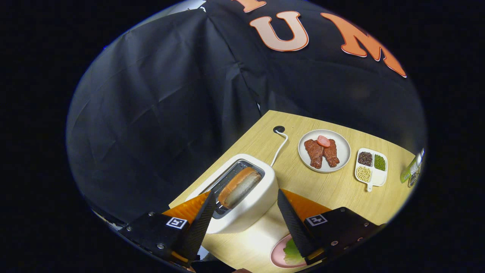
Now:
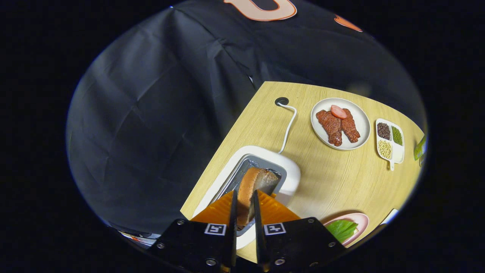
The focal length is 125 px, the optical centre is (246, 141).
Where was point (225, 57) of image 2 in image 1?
[240, 81]
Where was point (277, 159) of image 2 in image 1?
[260, 165]
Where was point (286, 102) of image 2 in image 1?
[282, 130]
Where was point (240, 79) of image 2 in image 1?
[249, 104]
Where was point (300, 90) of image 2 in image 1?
[297, 121]
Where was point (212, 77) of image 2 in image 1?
[226, 98]
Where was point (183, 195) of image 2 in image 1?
[172, 197]
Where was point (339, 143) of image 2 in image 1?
[319, 166]
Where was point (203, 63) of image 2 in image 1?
[221, 83]
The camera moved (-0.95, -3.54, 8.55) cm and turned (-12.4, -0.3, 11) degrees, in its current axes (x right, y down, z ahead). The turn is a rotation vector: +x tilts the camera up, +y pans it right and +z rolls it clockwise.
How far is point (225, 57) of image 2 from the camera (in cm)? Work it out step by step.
In image 1: (240, 81)
Lens distortion: too large to triangulate
Depth by eye ~ 62.7 cm
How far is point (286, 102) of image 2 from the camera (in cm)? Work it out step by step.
In image 1: (282, 130)
Lens distortion: too large to triangulate
Depth by eye ~ 45.5 cm
